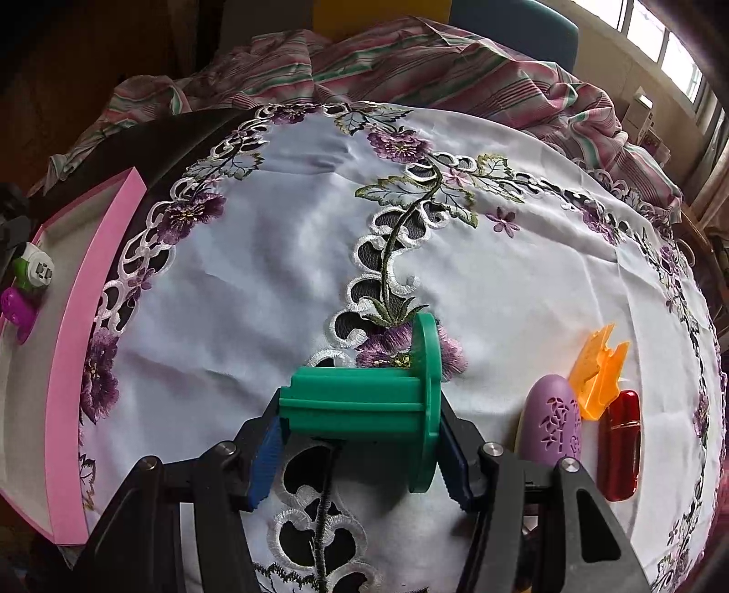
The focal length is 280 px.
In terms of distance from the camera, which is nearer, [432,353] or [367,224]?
[432,353]

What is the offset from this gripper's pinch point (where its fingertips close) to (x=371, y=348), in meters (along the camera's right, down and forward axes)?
(0.005, -0.021, 0.013)

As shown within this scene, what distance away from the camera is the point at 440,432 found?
90 mm

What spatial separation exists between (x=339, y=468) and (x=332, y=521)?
27 mm

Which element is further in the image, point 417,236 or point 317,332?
point 417,236

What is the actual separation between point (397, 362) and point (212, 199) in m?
0.184

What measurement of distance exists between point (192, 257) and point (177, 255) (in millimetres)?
14

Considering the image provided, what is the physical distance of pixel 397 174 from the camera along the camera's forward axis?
0.686 feet

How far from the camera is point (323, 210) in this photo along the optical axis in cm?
18.4

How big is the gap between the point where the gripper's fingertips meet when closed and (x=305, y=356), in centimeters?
3.4

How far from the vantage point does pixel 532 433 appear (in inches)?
4.11

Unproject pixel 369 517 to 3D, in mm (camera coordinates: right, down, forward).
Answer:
(5, 89, 103)

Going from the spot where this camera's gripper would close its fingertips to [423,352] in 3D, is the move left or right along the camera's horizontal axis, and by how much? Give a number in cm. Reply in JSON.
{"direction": "right", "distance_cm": 2.3}

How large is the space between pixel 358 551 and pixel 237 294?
0.149 metres

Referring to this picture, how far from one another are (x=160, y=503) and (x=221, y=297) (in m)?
0.121

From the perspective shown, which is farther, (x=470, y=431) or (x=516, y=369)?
(x=516, y=369)

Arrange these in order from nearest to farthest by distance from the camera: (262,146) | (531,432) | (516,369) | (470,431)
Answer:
(470,431)
(531,432)
(516,369)
(262,146)

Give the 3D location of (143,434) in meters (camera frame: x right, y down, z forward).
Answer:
(-0.115, 0.062, 0.108)

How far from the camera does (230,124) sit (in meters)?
0.261

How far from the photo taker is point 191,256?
16.1cm

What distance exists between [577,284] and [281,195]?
24.2 centimetres

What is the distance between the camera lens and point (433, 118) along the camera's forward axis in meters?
0.260

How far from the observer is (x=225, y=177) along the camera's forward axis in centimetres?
20.0

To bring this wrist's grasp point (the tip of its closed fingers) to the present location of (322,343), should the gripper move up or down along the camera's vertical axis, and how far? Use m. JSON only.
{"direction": "up", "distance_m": 0.024}

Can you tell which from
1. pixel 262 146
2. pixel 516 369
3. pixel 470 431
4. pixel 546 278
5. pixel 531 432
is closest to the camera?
pixel 470 431

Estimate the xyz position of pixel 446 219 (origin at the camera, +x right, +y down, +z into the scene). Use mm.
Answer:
(65, -73, 190)

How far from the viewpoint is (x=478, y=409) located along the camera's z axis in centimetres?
13.0
